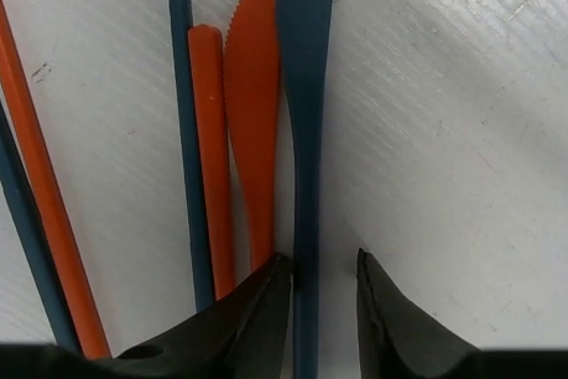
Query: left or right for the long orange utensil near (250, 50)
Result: Left, no doubt.
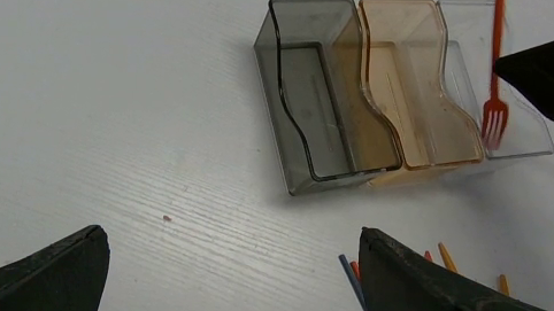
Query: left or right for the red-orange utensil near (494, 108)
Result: Right, no doubt.
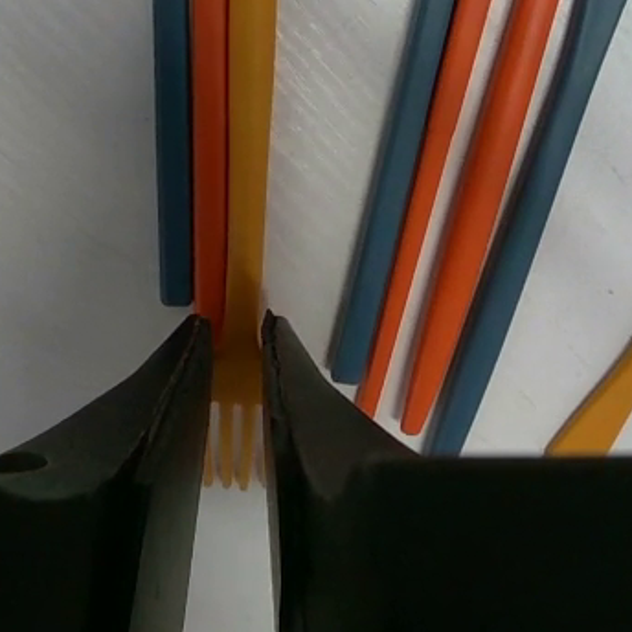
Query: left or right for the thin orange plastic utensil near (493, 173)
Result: Right, no doubt.
